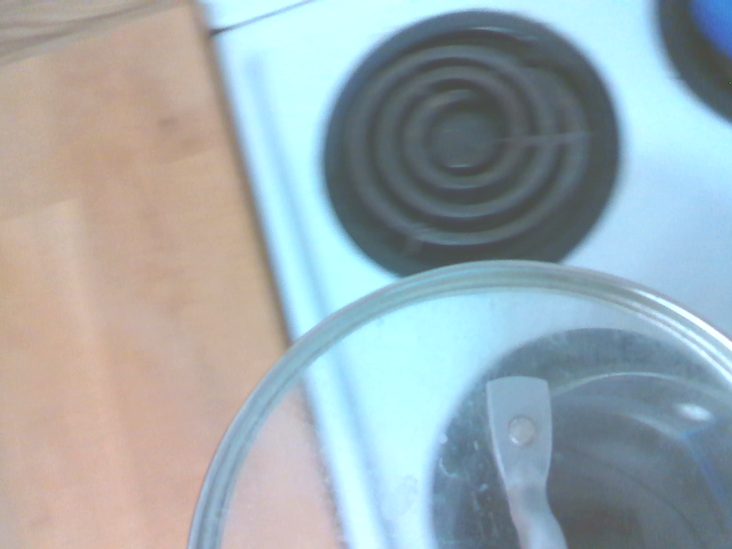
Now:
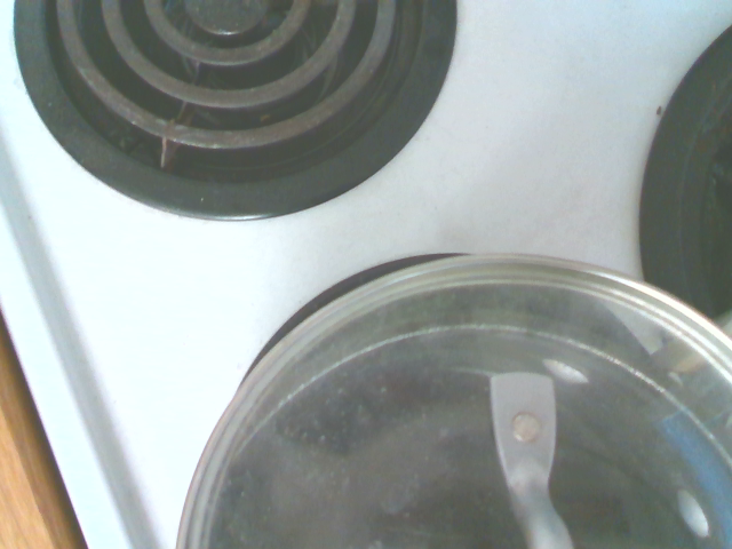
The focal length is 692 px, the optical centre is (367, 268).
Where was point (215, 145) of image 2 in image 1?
[450, 243]
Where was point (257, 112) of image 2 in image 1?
[480, 221]
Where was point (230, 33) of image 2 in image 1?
[464, 166]
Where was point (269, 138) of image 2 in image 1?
[487, 240]
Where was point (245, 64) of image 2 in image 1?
[473, 188]
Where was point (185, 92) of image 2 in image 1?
[432, 205]
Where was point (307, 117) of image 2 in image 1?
[515, 226]
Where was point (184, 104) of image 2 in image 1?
[428, 214]
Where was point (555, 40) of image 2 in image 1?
[699, 178]
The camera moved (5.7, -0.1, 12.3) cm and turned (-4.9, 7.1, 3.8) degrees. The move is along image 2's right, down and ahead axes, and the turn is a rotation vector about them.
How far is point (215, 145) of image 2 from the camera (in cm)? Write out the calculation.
In image 1: (450, 243)
Lens distortion: small
With the camera's turn undone = (450, 243) rotated by (4.9, -7.1, -3.8) degrees = (360, 181)
Parallax in x = 360 - 215 = 145 px
Pixels from centre = 360 - 367 = -7 px
Depth = (focal length * move right - pixels from centre * move ahead) / parallax = (692 * 5.7 - (-7) * 12.3) / 145 = (3944.4 - (-86.1)) / 145 = 4030.5 / 145 = 27.8 cm
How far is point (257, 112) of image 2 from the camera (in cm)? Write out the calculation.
In image 1: (480, 221)
Lens distortion: small
With the camera's turn undone = (480, 221) rotated by (4.9, -7.1, -3.8) degrees = (389, 157)
Parallax in x = 389 - 257 = 132 px
Pixels from centre = 389 - 367 = 22 px
Depth = (focal length * move right - pixels from centre * move ahead) / parallax = (692 * 5.7 - 22 * 12.3) / 132 = (3944.4 - 270.6) / 132 = 3673.8 / 132 = 27.8 cm
